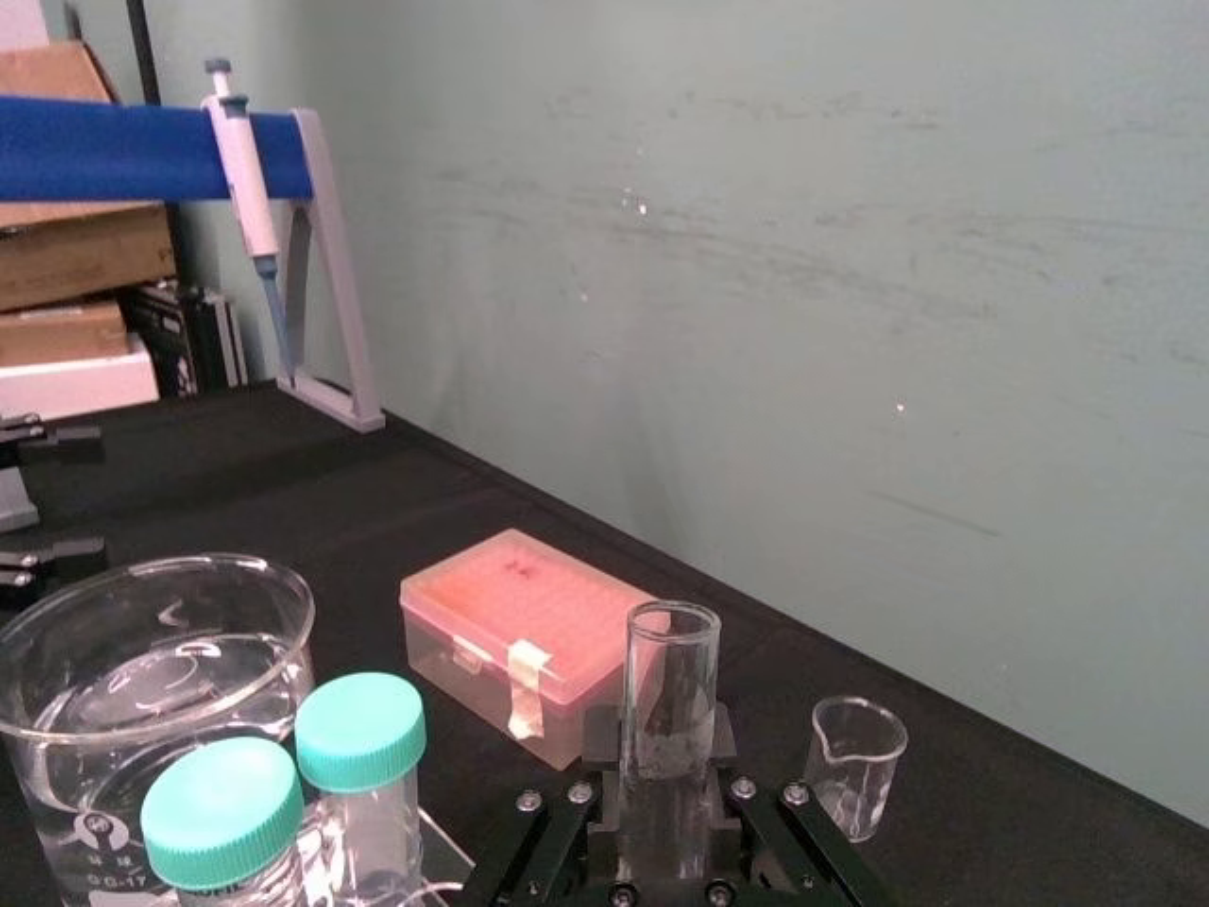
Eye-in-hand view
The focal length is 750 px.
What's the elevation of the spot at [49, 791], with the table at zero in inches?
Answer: 4.2 in
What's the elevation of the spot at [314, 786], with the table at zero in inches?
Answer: 4.6 in
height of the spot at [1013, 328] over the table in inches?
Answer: 5.6 in
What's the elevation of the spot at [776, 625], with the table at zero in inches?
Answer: 0.0 in
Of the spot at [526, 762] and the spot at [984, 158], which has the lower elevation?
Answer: the spot at [526, 762]
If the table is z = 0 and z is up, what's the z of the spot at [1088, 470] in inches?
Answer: 1.9 in
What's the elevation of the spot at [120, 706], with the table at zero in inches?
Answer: 3.9 in
